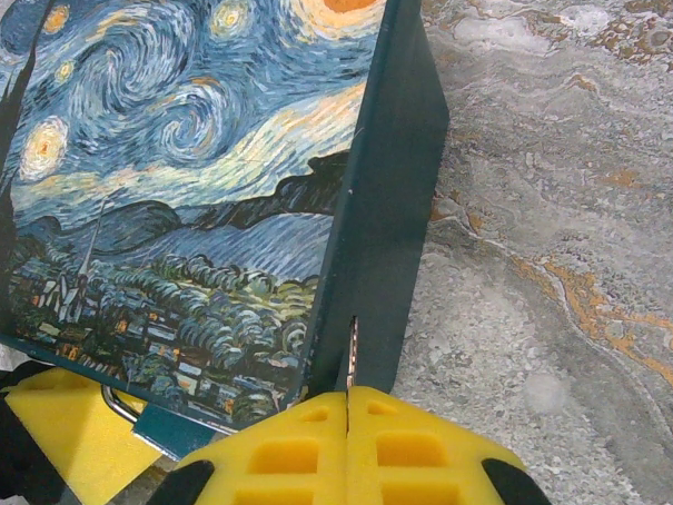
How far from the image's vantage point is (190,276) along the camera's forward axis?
0.102m

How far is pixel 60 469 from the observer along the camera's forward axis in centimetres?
15.7

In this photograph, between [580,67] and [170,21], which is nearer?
[170,21]

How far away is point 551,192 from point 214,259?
0.115 m

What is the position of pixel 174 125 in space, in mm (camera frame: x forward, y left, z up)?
(117, 44, 34)

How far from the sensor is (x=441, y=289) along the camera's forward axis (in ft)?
0.508

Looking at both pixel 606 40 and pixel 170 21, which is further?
pixel 606 40

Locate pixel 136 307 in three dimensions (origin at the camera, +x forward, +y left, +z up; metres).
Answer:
(0.107, 0.049, -0.013)

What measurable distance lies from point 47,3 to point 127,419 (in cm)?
15.2

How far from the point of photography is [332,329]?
92 mm

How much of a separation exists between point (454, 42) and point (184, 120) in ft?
0.399

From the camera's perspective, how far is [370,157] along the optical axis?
0.097 m

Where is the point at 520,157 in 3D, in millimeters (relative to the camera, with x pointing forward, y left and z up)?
(156, -67, 35)

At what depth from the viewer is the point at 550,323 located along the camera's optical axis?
0.454 ft

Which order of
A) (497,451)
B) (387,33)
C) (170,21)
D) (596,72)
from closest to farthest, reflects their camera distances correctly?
1. (497,451)
2. (387,33)
3. (170,21)
4. (596,72)

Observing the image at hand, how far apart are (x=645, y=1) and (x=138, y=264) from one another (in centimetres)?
19.1

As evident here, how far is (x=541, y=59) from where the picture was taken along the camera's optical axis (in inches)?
6.38

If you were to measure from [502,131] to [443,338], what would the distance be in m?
0.080

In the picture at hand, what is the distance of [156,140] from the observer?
118 millimetres

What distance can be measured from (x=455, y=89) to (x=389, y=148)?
0.083m

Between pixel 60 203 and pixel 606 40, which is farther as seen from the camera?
pixel 606 40

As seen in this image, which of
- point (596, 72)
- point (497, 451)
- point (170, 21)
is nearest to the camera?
point (497, 451)

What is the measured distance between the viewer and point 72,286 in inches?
4.64
